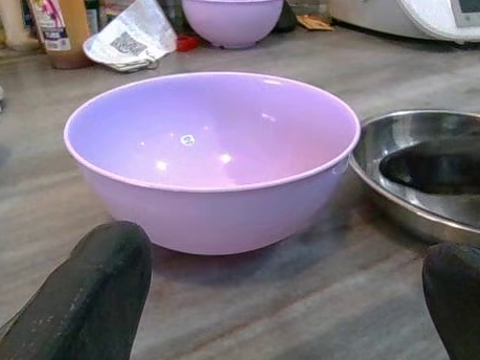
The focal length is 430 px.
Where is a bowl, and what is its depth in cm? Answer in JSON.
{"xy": [223, 161], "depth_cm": 26.9}
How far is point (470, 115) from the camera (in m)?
0.287
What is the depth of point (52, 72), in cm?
46.4
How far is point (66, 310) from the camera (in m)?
0.063
